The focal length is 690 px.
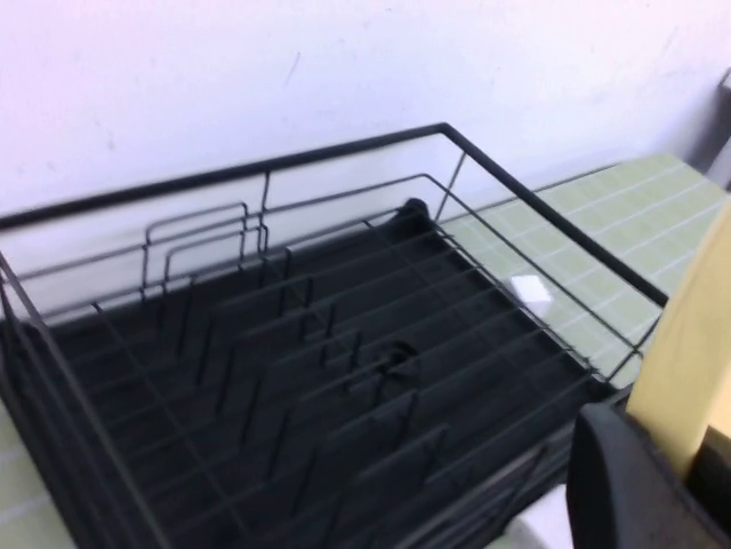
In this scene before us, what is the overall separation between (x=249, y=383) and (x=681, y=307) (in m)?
0.450

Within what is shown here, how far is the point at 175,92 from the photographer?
0.466 m

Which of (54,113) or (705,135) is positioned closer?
(54,113)

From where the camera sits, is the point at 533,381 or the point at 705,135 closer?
the point at 533,381

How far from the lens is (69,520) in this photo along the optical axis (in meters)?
0.437

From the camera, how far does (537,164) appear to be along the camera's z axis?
0.856 metres

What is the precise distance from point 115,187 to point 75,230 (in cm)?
4.2

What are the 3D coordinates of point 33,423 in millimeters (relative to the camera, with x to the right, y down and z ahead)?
(-220, 94, 467)

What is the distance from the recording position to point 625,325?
2.329ft

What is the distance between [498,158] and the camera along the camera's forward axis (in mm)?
789

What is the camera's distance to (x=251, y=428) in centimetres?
49.7

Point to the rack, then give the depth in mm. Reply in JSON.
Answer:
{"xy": [286, 378], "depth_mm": 538}

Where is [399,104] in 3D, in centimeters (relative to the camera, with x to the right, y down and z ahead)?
(3.5, -16.2, 62.4)

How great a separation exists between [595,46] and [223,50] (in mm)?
473

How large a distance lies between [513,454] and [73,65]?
40.4 centimetres

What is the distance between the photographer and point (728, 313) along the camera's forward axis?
0.311ft

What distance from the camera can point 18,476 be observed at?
46.0 cm
